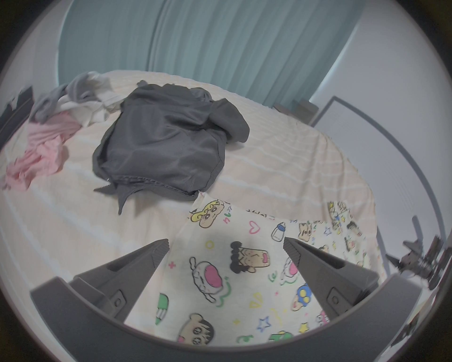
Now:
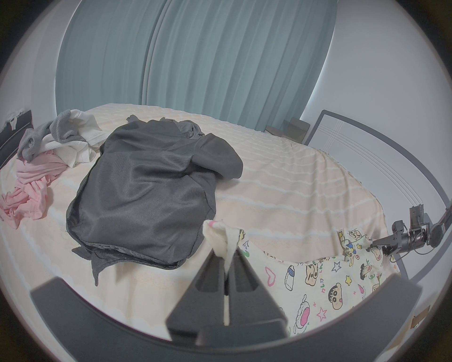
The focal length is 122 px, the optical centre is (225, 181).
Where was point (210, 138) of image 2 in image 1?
[223, 102]
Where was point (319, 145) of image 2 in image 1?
[325, 128]
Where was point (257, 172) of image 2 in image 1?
[261, 141]
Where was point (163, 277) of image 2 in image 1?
[177, 212]
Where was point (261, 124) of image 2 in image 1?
[269, 101]
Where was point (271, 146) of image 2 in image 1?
[276, 121]
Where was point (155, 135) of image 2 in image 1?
[172, 97]
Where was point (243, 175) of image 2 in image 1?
[248, 141]
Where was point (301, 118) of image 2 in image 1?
[310, 100]
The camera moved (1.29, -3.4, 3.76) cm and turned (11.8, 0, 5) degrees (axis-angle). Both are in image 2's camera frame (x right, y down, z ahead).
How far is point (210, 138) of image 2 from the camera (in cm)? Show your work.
Same point in image 1: (223, 102)
Lens distortion: too large to triangulate
Estimated depth ≈ 21.7 cm
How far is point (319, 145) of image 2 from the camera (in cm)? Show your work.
Same point in image 1: (325, 128)
Lens distortion: too large to triangulate
Estimated depth ≈ 91.6 cm
